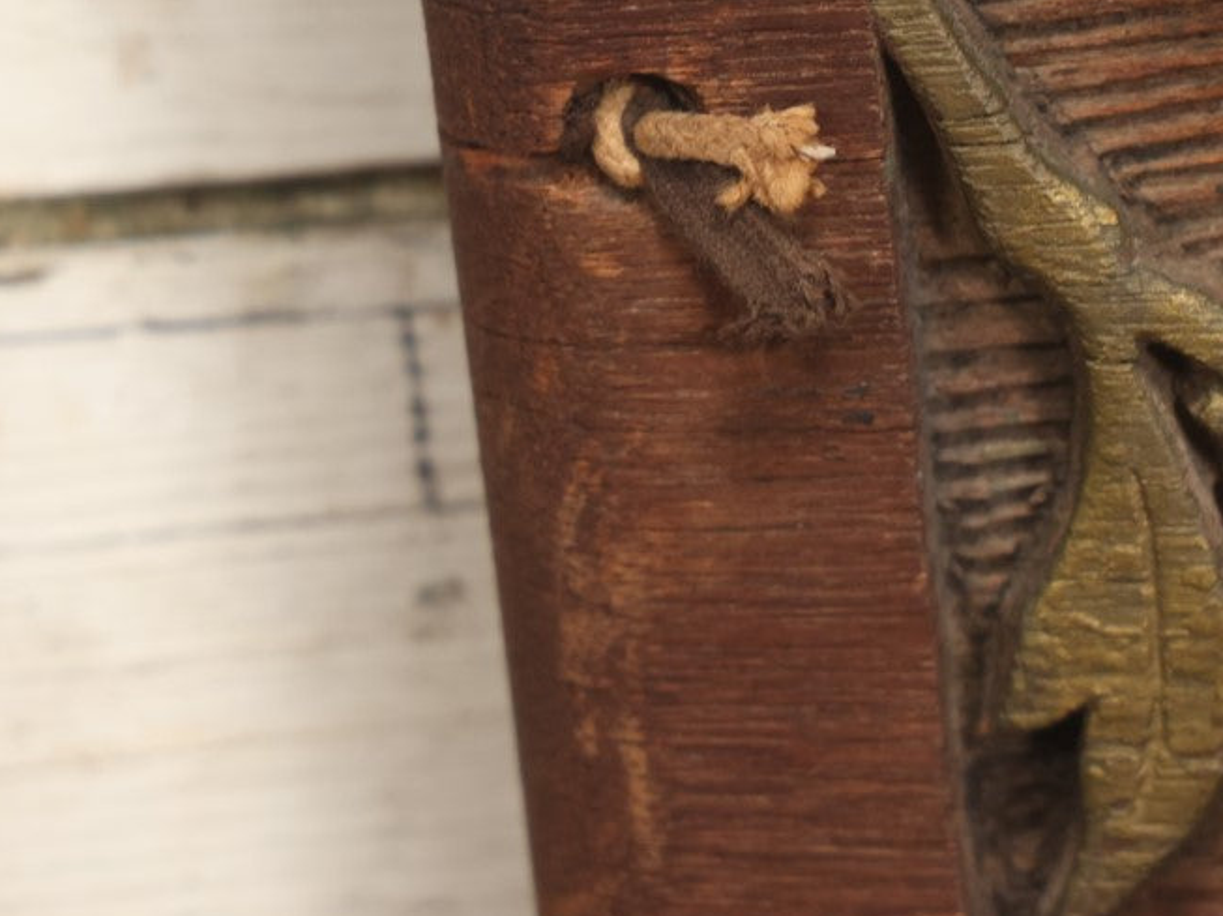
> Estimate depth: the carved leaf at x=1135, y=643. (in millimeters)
232 mm.
